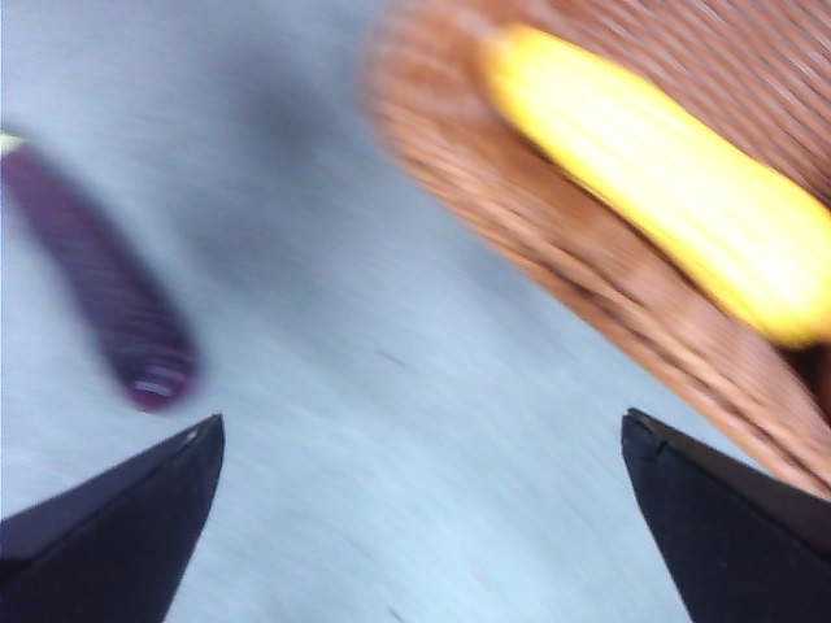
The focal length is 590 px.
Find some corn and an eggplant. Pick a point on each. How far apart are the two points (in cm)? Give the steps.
Corn: at (662, 182), depth: about 20.9 cm
Eggplant: at (111, 299), depth: about 26.8 cm
Gap across the image: about 22.9 cm
Depth gap = 26.8 - 20.9 = 5.9 cm
Straight-line distance = sqrt(gap across the image^2 + depth gap^2) = sqrt(22.9^2 + 5.9^2) = 23.6 cm
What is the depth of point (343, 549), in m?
0.291
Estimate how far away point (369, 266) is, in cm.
30.6
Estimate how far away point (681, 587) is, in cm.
10.9
